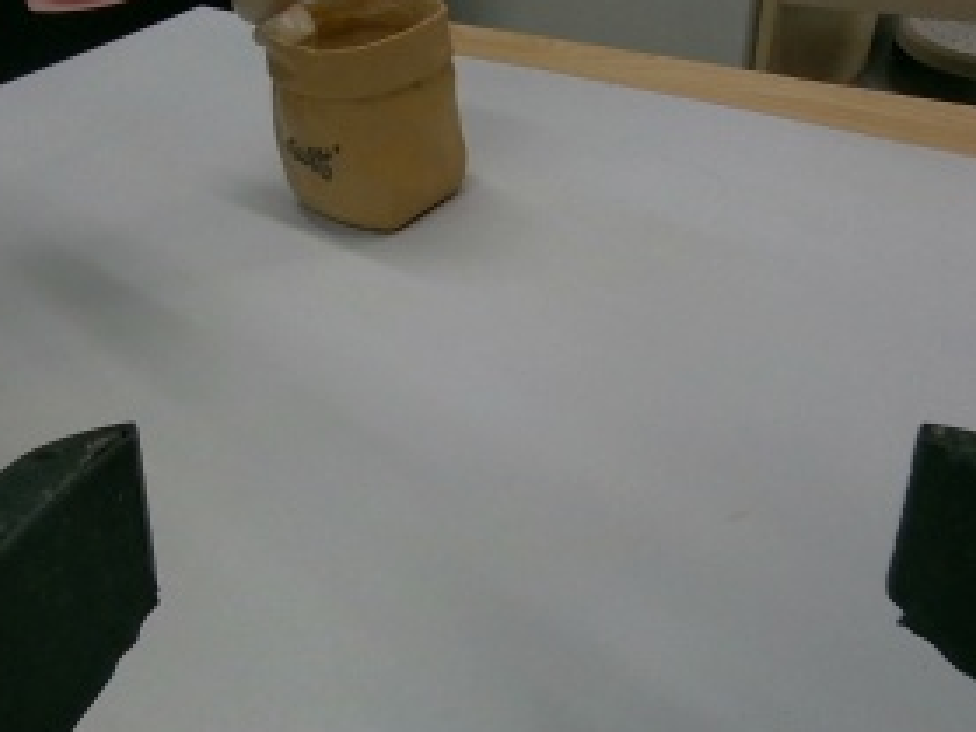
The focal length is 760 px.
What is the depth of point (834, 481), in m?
0.200
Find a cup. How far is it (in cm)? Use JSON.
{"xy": [369, 110], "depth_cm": 28.9}
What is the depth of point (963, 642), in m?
0.082
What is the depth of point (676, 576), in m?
0.186
